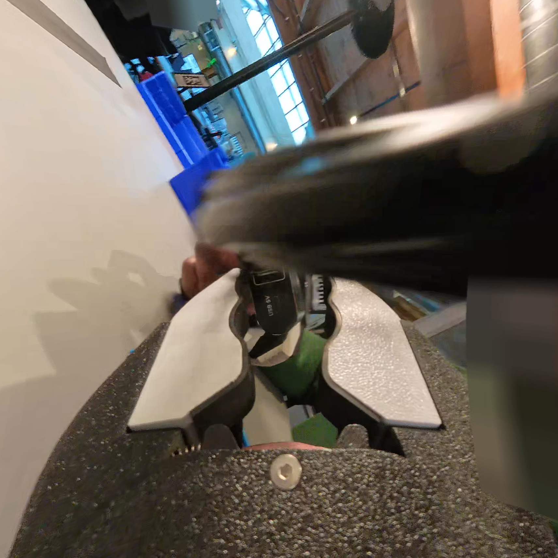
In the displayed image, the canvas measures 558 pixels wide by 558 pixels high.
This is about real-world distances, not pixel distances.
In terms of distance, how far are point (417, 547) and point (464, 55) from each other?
271.8 centimetres

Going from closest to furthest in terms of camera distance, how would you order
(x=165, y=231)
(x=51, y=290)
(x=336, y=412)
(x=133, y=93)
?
(x=336, y=412), (x=51, y=290), (x=165, y=231), (x=133, y=93)

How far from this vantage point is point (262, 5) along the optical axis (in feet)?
17.239

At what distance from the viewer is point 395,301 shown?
15.578ft

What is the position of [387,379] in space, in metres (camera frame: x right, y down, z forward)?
(0.030, 0.028, 0.069)

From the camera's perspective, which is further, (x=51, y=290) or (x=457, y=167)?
(x=51, y=290)

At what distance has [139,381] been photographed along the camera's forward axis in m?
0.071

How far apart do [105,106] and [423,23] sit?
2.360 m

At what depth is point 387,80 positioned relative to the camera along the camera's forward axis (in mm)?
3830

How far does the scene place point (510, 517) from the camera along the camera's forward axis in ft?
0.143

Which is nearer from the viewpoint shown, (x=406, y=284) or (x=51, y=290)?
(x=406, y=284)

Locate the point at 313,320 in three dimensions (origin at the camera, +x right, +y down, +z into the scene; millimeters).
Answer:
(59, 72, 435)

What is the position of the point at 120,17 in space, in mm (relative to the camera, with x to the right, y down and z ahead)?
(-869, -1432, 1573)

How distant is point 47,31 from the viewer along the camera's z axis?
30.0 cm

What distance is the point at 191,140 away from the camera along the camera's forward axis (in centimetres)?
85.5

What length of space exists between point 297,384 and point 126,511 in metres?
0.418

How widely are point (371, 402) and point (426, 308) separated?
4351mm

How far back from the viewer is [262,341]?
16.1 cm

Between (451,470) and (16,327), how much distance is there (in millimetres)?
158

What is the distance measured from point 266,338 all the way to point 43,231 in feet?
0.458

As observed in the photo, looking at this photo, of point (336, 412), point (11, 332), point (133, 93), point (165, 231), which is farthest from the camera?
point (133, 93)

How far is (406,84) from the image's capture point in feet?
11.402

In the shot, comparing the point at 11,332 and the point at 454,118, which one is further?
the point at 11,332
